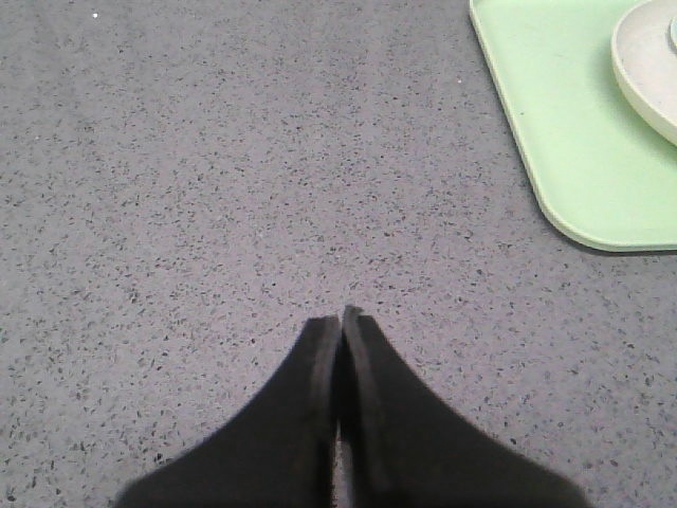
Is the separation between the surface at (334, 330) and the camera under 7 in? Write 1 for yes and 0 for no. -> 1
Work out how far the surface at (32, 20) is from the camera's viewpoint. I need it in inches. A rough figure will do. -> 16 in
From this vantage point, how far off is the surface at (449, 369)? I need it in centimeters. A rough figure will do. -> 24 cm
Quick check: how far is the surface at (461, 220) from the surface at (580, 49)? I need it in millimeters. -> 201 mm
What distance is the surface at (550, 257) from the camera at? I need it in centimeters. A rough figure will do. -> 28 cm
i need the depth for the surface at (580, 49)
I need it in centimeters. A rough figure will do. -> 40 cm
